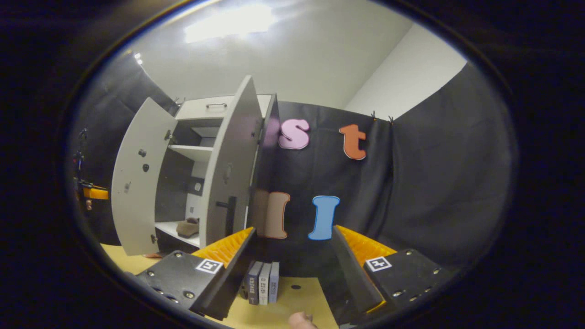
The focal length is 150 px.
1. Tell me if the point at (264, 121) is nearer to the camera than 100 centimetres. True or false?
True
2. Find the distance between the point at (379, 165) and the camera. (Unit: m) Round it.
0.79 metres
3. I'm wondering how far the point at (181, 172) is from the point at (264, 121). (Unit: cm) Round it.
58 centimetres
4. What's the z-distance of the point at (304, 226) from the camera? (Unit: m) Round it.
0.75 metres
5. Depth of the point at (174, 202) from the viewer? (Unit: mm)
591 millimetres
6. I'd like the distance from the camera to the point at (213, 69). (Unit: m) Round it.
1.25 metres
